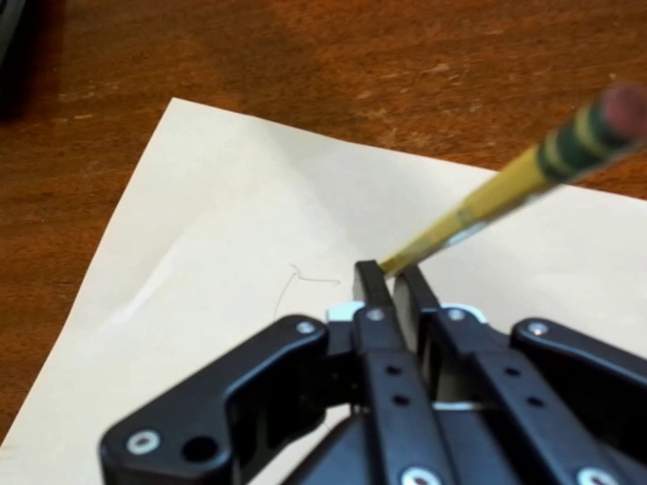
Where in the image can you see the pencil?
[489, 203]

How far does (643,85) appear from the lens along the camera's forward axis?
24.2cm

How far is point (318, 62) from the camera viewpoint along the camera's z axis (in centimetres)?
28.3

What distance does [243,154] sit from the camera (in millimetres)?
267

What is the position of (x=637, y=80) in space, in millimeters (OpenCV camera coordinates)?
(148, -77, 244)

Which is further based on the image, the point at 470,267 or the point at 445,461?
the point at 470,267

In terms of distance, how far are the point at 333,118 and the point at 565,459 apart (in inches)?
8.56

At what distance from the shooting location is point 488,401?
0.095 metres

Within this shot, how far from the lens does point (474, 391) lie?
0.335 ft

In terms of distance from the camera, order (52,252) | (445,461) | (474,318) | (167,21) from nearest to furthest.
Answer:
(445,461), (474,318), (52,252), (167,21)

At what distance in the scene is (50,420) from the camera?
0.229 meters

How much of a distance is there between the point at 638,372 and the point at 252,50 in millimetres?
259

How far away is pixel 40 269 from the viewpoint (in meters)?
0.262

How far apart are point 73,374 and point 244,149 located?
0.473ft

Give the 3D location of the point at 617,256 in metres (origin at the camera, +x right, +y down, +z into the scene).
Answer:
(0.122, 0.006, 0.214)

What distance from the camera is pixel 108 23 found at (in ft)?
1.074

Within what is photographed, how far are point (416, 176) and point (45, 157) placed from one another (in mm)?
220

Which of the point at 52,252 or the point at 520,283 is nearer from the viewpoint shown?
the point at 520,283
